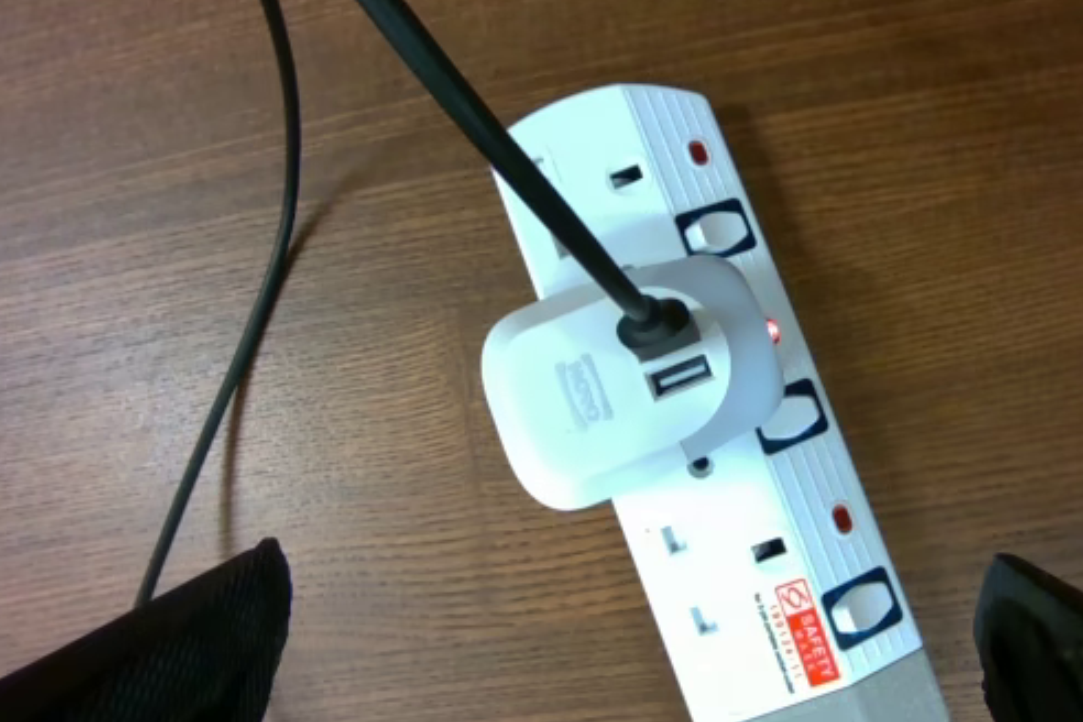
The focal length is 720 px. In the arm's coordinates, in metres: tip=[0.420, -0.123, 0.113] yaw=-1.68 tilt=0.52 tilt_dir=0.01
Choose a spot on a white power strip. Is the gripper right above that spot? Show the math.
White power strip: pixel (740, 551)
Where the gripper would land: (658, 487)
Offset right in the picture ≈ 0.022 m
Offset up in the picture ≈ -0.017 m
Picture right, in the arm's axes = (cos(yaw), sin(yaw)) = (cos(-1.68), sin(-1.68)) = (-0.109, -0.994)
Picture up, in the arm's axes = (-sin(yaw), cos(yaw)) = (0.994, -0.109)
Move = offset right × picture right + offset up × picture up = 0.022 × (-0.109, -0.994) + (-0.017) × (0.994, -0.109) = (-0.019, -0.020) m
Target = tip + move = (0.420, -0.123) + (-0.019, -0.020) = (0.401, -0.143) m
Length of the move = √((-0.019)² + (-0.020)²) = 0.028 m
Lined up (within 0.02 m)? 0.028 ≥ 0.02, so no
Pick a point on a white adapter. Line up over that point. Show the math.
White adapter: pixel (597, 395)
Where the gripper would land: (658, 487)
Offset right in the picture ≈ -0.013 m
Offset up in the picture ≈ 0.025 m
Picture right, in the arm's axes = (cos(yaw), sin(yaw)) = (cos(-1.68), sin(-1.68)) = (-0.109, -0.994)
Picture up, in the arm's axes = (-sin(yaw), cos(yaw)) = (0.994, -0.109)
Move = offset right × picture right + offset up × picture up = -0.013 × (-0.109, -0.994) + 0.025 × (0.994, -0.109) = (0.026, 0.010) m
Target = tip + move = (0.420, -0.123) + (0.026, 0.010) = (0.446, -0.113) m
Length of the move = √(0.026² + 0.010²) = 0.028 m
Lined up already (within 0.02 m)? 0.028 ≥ 0.02, so no
